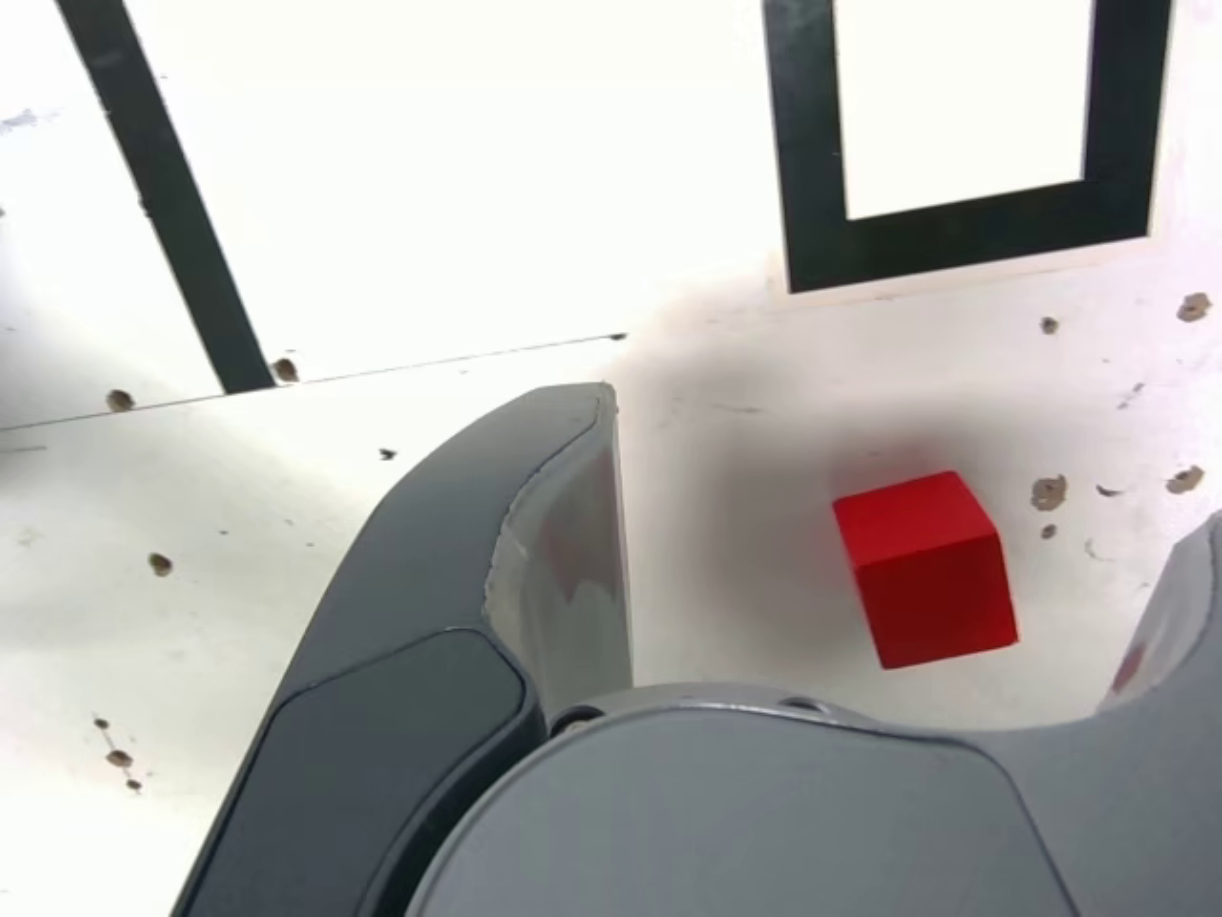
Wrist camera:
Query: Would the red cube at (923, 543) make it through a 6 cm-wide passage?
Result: Yes.
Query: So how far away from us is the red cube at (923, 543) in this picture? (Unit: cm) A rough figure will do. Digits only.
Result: 21
